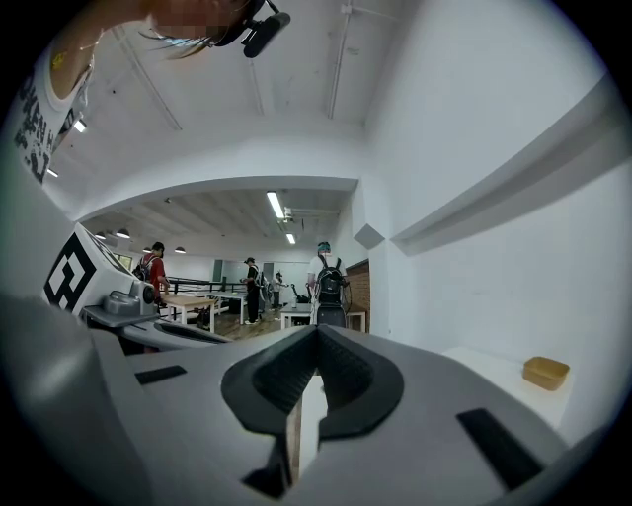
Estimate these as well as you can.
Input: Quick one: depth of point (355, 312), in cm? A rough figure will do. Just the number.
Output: 207
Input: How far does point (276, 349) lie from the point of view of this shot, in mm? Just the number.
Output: 67
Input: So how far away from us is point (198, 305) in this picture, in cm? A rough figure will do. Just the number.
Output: 188
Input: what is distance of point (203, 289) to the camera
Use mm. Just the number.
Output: 4233
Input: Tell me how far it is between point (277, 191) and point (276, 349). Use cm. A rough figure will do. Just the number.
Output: 359
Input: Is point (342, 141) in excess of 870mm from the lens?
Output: yes
